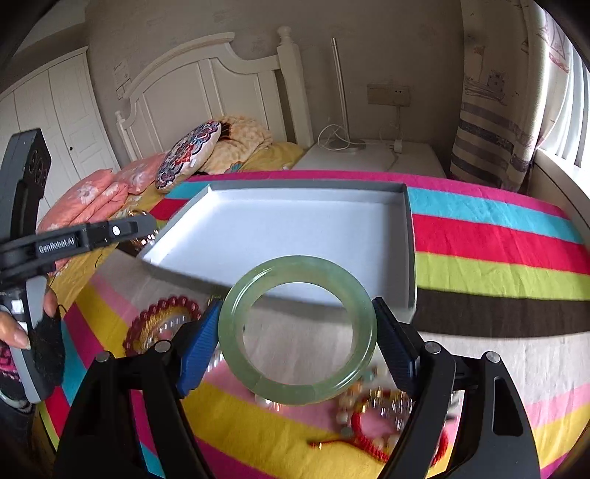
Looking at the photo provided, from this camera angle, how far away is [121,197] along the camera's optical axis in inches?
37.99

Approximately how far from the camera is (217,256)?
251 mm

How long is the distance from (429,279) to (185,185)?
0.48 metres

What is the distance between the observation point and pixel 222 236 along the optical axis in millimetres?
278

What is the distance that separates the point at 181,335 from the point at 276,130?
107.2 cm

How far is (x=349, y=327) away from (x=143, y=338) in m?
0.18

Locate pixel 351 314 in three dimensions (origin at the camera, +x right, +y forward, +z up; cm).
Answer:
(2.7, 10.6, -3.5)

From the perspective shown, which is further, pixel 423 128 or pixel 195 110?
pixel 195 110

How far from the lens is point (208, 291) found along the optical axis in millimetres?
199

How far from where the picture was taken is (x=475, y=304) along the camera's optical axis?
148 millimetres

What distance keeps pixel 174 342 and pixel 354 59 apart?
100.9 cm

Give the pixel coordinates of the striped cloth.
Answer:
(497,243)

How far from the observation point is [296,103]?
84.6 cm

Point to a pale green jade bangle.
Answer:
(298, 329)

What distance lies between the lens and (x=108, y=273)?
0.895ft

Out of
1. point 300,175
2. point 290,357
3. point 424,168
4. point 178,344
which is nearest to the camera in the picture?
point 178,344

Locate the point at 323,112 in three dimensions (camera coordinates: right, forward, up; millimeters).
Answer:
(116, 865, 569)

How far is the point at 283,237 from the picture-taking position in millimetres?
254

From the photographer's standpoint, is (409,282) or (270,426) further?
(409,282)
